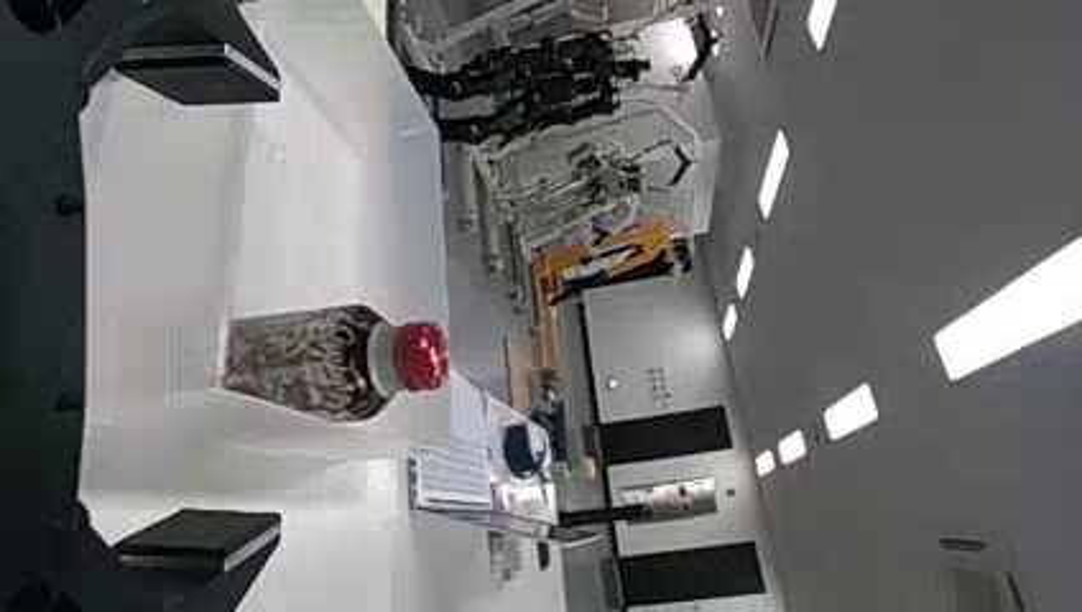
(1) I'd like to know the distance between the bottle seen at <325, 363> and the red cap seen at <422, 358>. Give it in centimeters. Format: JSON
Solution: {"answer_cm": 4.9}
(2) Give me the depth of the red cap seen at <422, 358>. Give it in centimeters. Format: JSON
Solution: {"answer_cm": 29.3}
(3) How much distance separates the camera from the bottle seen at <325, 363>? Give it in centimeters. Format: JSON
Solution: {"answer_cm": 28.3}
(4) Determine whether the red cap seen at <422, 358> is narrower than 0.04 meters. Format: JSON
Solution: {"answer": true}
